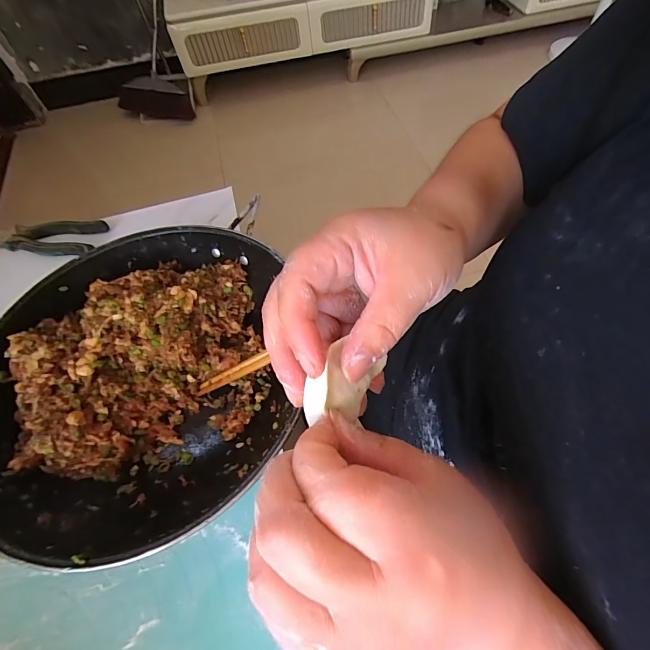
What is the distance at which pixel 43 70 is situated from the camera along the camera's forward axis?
1856mm

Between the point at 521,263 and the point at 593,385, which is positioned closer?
the point at 593,385

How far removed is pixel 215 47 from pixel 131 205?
0.867m

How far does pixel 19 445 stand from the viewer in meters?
0.353

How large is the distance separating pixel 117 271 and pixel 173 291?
3.94 inches

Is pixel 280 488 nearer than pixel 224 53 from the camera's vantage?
Yes

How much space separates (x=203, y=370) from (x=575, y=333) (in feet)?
1.136

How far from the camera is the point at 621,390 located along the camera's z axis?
0.148 m

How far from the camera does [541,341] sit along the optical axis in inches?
7.00

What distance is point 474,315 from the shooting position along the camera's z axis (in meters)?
0.232

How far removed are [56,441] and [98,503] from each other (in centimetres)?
6.6

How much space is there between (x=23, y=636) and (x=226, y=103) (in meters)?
1.988

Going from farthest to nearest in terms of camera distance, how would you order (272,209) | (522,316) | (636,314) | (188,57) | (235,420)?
(272,209) > (188,57) > (235,420) > (522,316) > (636,314)

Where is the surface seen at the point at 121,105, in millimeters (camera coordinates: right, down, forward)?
(-991, -1082, 1845)

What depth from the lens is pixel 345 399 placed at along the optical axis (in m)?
0.159

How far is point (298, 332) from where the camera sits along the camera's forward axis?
5.94 inches

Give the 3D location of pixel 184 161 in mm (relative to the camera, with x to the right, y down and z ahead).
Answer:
(-681, -811, 1832)

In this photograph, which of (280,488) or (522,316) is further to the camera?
(522,316)

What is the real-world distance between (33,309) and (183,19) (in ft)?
5.605

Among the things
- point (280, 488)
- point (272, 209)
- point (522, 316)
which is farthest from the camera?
point (272, 209)

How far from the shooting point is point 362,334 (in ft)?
0.513

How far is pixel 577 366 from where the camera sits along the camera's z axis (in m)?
0.162

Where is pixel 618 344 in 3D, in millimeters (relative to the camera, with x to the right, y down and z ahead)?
(131, 9, 152)
